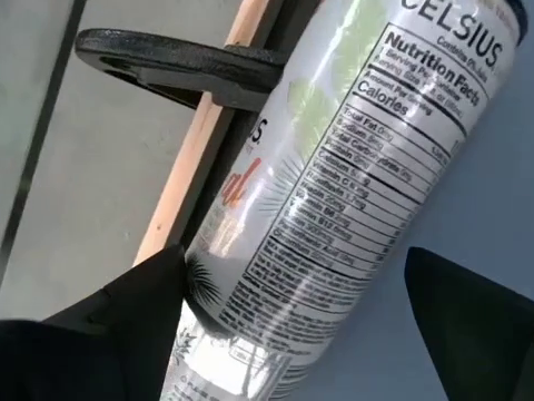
Which way and how far, on each of its three axes, should the hand travel to reach the silver canned beverage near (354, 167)? No need to be exact. Using the gripper's own axes, the move from the fingertips to the silver canned beverage is 0.01 metres right, 0.03 metres up and 0.02 metres back.
